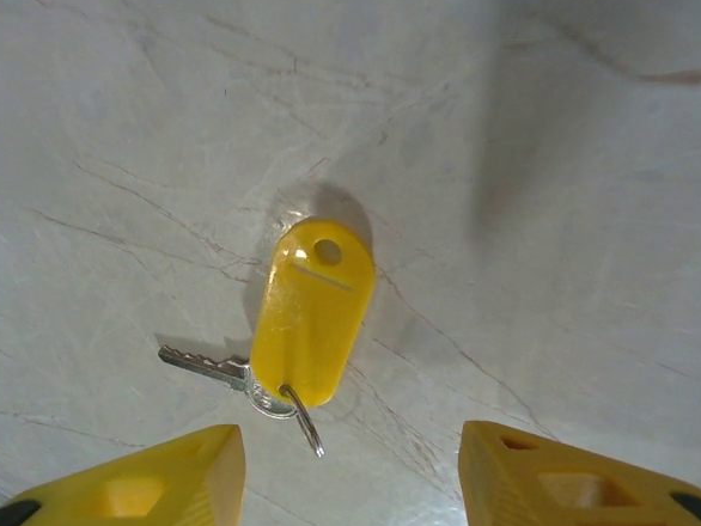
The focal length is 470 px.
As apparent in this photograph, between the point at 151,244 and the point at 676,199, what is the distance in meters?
0.105

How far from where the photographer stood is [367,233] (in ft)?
0.303

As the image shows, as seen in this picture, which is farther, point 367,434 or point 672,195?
point 367,434

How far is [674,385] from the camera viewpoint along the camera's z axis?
0.088 meters

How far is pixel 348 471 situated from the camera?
0.414ft

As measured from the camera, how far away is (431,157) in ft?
0.270

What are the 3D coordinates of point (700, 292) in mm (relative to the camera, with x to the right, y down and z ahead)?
(59, 5, 79)

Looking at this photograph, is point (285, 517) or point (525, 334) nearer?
point (525, 334)

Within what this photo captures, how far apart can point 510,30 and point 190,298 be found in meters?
0.088

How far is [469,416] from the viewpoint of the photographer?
0.345 feet

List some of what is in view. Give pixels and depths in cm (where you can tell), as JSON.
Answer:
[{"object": "bench", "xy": [540, 224], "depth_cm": 8.2}, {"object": "small wire ring", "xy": [304, 417]}, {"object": "silver blade", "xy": [205, 364], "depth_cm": 12.3}]

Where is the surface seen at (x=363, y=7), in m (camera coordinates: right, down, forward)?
(0.002, -0.040, 0.075)

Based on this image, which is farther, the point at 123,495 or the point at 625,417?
the point at 625,417

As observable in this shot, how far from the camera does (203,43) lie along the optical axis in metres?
0.085

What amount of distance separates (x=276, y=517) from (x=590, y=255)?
12.3 centimetres

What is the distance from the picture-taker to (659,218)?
0.250 ft

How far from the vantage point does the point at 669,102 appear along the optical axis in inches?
2.71

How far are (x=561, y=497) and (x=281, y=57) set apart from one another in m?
0.086
